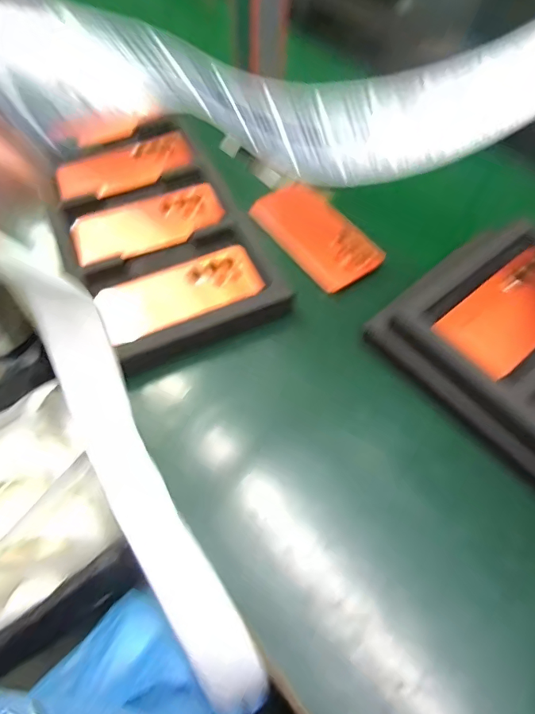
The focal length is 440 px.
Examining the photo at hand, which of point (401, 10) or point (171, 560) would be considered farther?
point (401, 10)

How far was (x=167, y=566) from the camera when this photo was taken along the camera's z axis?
0.340 m

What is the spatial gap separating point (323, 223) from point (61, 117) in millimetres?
412

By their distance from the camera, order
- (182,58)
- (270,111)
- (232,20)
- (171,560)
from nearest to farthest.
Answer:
(182,58), (270,111), (171,560), (232,20)

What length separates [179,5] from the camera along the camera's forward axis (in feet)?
5.367

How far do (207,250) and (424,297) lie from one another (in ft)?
0.821

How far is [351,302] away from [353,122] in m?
0.250

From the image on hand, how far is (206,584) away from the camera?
347 mm

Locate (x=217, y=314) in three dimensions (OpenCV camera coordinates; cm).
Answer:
(-5.1, -4.4, 45.6)

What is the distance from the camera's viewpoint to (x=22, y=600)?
1.713 feet

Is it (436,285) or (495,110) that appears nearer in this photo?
(495,110)

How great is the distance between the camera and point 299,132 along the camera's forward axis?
0.258 m

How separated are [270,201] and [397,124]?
0.999 ft

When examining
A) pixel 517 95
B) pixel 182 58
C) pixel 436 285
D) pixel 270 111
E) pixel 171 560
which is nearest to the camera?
pixel 182 58

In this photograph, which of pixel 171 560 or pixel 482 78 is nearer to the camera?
pixel 482 78

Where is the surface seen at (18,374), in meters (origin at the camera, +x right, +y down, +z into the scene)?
(-0.353, 0.024, 0.630)

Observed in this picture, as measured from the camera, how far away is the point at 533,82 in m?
0.268

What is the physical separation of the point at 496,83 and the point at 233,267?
0.300 meters

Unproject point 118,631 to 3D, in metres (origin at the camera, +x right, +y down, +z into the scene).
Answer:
(-0.146, 0.269, 0.441)

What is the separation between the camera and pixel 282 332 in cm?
49.0

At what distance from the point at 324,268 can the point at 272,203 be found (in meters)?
0.117

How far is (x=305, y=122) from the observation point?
261 mm

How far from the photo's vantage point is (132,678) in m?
0.390
